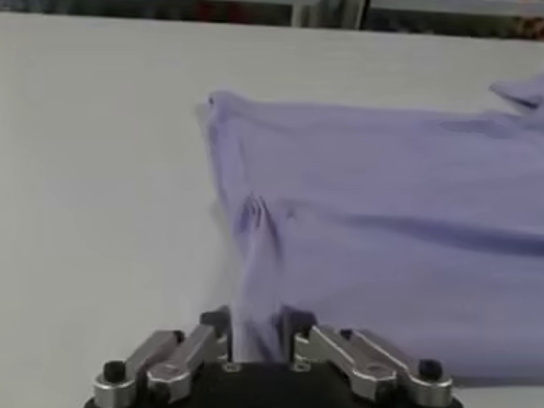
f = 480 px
Input: Is point column 304, row 77 out past 1000 millimeters from the camera?
Output: No.
Input: Depth reading at point column 447, row 308?
Output: 292 millimeters.
Input: what is distance of point column 110, row 151 to the camera
Output: 373 millimeters.
Input: Which has more distance from the camera: point column 434, row 300 or point column 420, row 191?
Output: Point column 420, row 191.
